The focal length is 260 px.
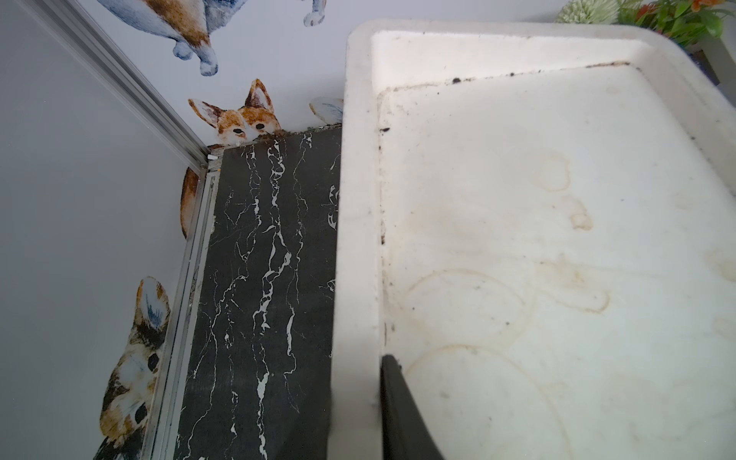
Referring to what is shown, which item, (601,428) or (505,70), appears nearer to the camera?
(601,428)

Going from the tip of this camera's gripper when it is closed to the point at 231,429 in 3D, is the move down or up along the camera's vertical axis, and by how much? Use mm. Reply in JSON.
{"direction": "down", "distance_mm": 187}

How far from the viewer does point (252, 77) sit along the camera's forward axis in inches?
16.96

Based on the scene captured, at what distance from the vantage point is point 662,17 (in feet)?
0.889

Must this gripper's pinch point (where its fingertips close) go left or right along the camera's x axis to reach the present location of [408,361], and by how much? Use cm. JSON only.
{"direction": "right", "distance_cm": 2.0}

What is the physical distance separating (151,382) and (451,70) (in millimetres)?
533

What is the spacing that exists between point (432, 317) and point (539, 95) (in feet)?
0.463

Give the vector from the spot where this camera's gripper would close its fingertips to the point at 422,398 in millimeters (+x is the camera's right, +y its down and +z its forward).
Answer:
(25, 14, 6)

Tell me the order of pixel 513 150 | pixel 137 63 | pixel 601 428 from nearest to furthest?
pixel 601 428 < pixel 513 150 < pixel 137 63

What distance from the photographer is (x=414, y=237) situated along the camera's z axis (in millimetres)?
127

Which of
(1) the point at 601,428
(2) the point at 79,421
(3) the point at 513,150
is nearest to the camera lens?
(1) the point at 601,428

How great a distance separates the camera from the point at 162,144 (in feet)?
1.533

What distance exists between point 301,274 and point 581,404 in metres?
0.340

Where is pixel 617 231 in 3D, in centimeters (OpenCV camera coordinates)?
(11.6, 0.3, 11.6)

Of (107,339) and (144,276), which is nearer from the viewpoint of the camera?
(107,339)

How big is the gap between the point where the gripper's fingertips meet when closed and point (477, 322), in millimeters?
54

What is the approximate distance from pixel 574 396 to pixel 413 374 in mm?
59

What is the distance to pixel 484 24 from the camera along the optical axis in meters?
0.150

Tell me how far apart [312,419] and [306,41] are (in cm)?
45.5

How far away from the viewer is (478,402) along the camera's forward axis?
0.100 meters

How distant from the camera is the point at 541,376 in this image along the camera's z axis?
0.100 m

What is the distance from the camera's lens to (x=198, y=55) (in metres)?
0.393

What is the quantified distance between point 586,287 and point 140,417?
52.8 centimetres

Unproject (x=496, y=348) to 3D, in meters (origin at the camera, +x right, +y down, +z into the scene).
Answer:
(0.056, 0.047, 0.106)

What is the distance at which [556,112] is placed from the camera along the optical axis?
0.489ft

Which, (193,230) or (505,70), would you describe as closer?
(505,70)

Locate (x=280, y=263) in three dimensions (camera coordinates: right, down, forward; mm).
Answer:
(-123, 55, 402)
